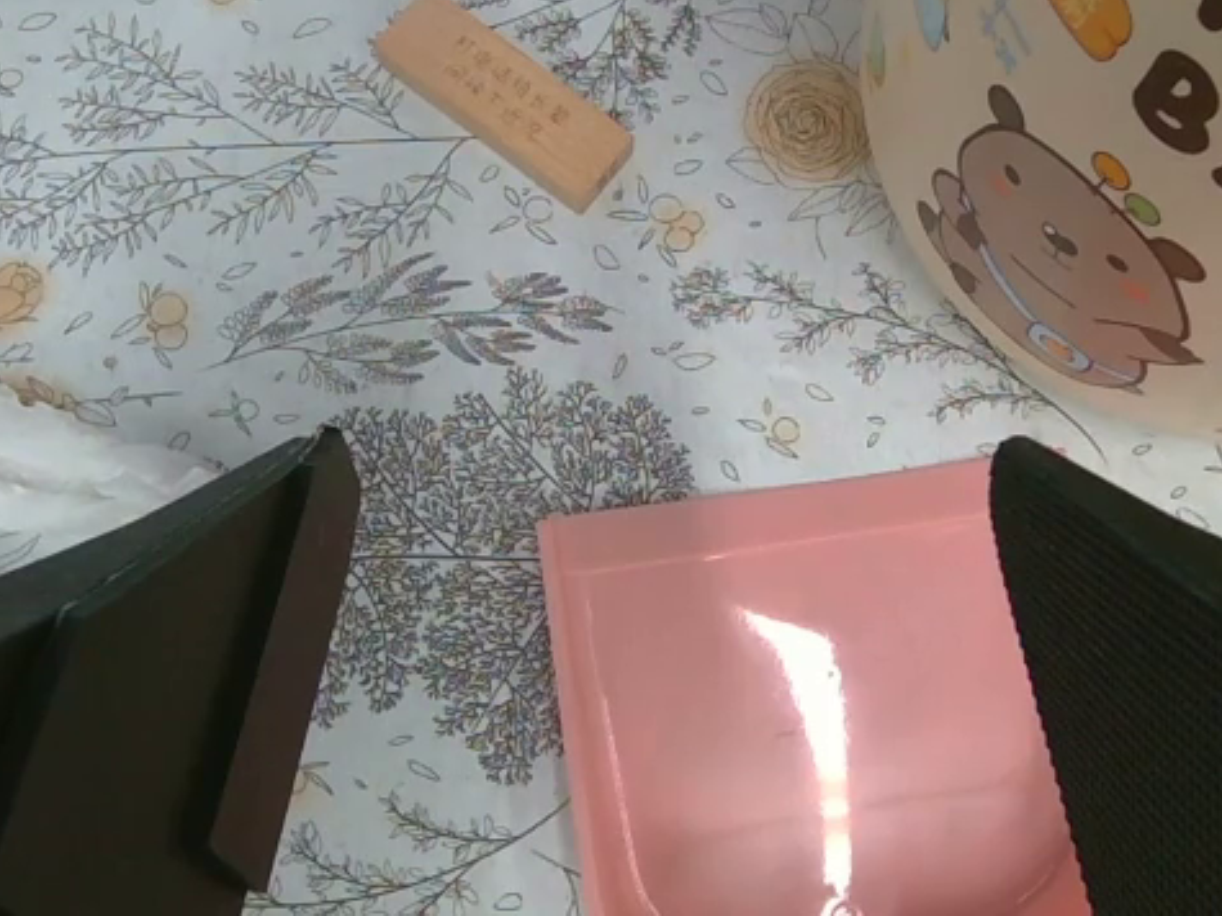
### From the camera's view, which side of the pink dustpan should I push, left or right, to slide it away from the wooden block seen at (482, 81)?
left

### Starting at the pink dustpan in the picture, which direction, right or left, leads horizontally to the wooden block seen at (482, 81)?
left

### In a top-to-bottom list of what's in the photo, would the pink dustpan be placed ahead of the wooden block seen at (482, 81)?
no

